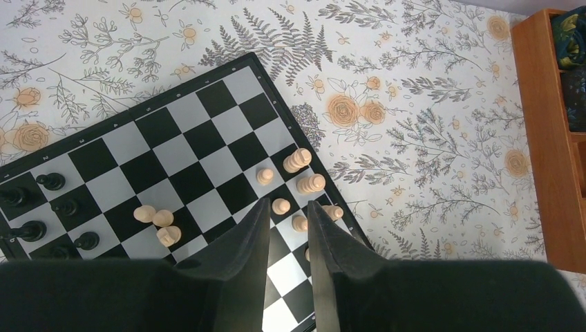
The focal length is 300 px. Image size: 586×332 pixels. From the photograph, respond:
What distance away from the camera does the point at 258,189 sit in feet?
0.991

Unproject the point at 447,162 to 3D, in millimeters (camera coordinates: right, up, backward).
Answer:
(197, 8, -381)

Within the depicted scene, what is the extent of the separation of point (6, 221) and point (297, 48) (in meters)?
0.327

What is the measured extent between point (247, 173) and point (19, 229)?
187 mm

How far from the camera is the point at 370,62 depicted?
0.375m

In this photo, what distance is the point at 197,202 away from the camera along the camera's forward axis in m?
0.287

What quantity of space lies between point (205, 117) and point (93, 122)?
109mm

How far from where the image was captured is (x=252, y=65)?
0.321 meters

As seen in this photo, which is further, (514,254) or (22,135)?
(514,254)

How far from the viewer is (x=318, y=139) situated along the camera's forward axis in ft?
1.127

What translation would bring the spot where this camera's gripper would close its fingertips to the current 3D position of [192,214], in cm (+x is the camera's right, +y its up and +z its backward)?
(-9.6, -2.4, -13.5)

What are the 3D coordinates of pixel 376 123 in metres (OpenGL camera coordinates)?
(0.100, 0.056, -0.364)

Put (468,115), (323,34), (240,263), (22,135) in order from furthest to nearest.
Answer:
(468,115)
(323,34)
(22,135)
(240,263)

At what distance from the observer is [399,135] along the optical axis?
1.214 feet

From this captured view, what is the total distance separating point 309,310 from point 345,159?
0.167 meters

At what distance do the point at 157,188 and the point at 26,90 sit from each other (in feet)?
0.511

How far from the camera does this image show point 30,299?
1.23 inches

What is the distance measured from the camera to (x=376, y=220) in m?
0.346

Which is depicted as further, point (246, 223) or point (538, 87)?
point (538, 87)

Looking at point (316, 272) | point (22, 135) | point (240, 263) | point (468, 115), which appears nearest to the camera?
point (240, 263)

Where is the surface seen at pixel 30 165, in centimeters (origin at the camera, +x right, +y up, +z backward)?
(-23.2, 0.3, -25.9)

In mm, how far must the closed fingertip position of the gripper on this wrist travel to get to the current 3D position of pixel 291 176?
163

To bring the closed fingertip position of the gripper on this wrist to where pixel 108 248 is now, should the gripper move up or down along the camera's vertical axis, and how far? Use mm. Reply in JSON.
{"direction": "down", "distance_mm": 52}

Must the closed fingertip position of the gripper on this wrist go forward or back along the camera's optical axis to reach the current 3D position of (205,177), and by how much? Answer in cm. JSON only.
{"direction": "forward", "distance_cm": 14.3}

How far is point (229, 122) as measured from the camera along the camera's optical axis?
1.001ft

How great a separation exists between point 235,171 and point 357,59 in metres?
0.209

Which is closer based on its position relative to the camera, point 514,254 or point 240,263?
point 240,263
